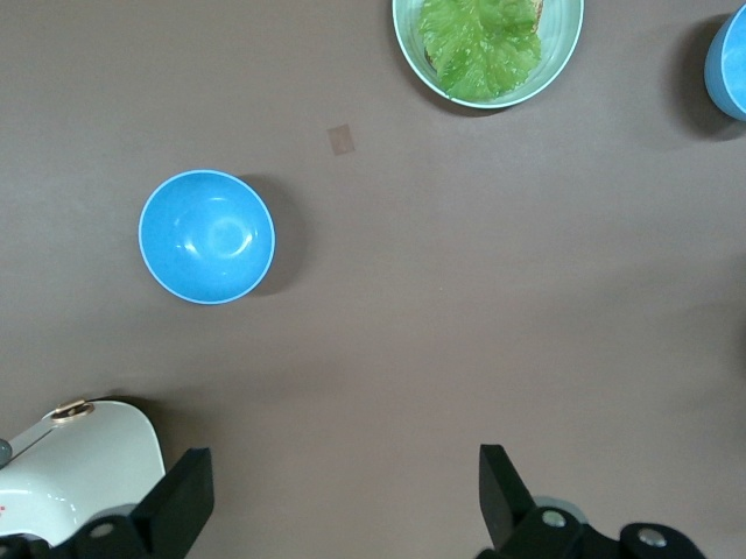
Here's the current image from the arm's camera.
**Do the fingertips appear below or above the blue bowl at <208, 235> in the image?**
below

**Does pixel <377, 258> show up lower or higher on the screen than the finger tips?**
higher

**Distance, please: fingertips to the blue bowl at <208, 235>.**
38.9 centimeters

